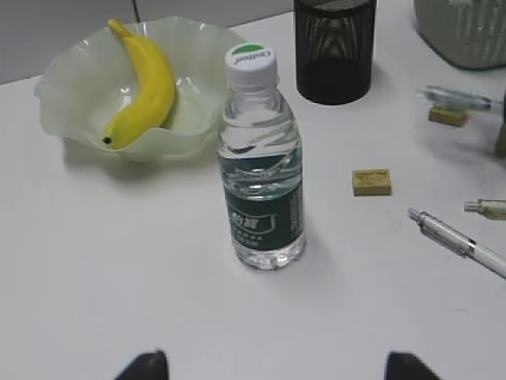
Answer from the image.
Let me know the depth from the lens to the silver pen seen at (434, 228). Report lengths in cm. 46.9 centimeters
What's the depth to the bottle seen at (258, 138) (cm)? 37.5 centimeters
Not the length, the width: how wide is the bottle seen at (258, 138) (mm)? 55 millimeters
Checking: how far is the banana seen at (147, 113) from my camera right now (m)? 0.554 meters
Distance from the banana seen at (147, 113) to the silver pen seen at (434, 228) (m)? 0.281 meters
